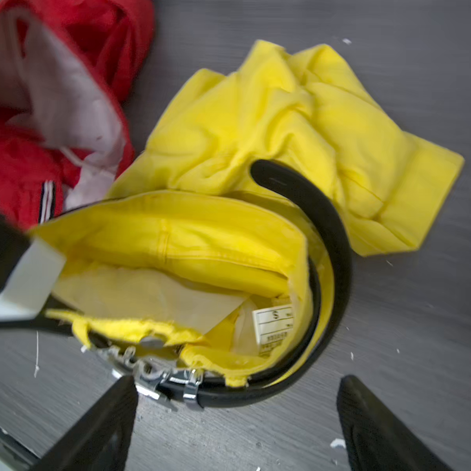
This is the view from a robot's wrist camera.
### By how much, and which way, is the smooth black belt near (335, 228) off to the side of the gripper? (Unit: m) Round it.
right by 0.08 m

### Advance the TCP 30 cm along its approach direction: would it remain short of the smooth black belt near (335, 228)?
no

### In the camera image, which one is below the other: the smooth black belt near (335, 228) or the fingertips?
the fingertips

